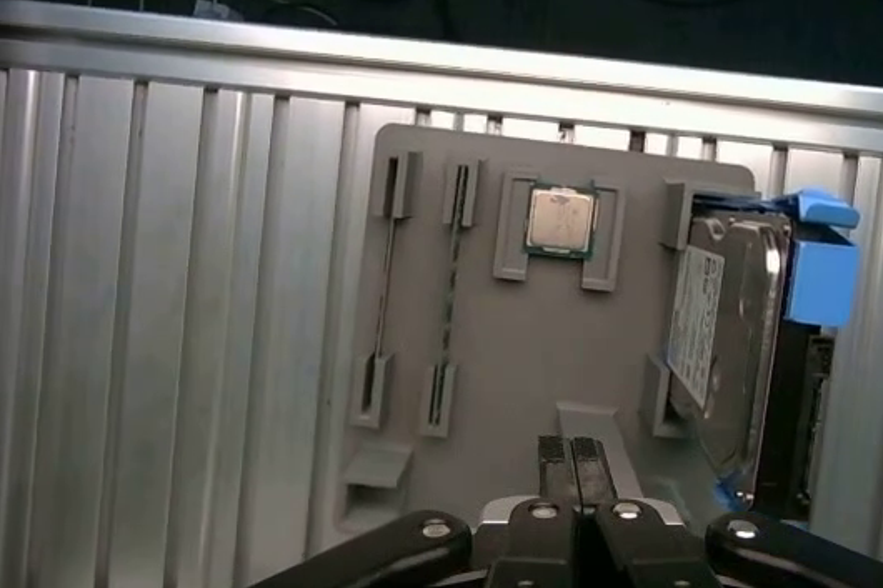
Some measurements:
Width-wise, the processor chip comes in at 3 centimeters.
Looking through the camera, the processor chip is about 35 centimeters away.
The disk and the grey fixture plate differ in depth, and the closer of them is the disk.
